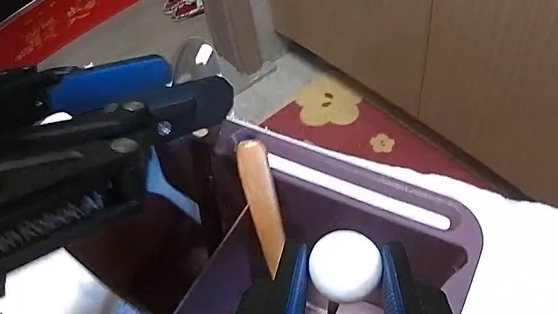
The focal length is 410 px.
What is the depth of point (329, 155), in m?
0.175
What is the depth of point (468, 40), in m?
0.648
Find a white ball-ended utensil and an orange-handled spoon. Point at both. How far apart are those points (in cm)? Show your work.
White ball-ended utensil: at (345, 264), depth ≈ 10.7 cm
Orange-handled spoon: at (263, 206), depth ≈ 16.5 cm
Offset across the image ≈ 3.3 cm
Depth offset = 16.5 − 10.7 = 5.8 cm
Total distance = √(offset across the image² + depth offset²) = √(3.3² + 5.8²) = 6.7 cm
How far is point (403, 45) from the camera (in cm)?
77.6
